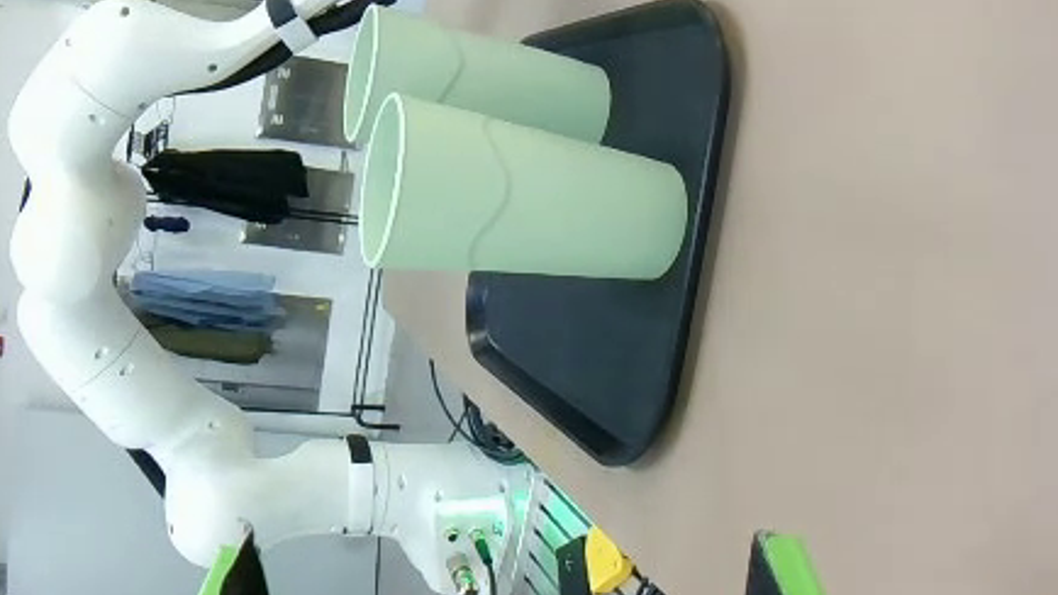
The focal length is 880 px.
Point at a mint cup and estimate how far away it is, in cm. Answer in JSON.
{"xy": [493, 76], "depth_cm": 51.3}
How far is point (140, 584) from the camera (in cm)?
433.0
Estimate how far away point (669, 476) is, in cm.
44.8
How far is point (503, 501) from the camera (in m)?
0.969
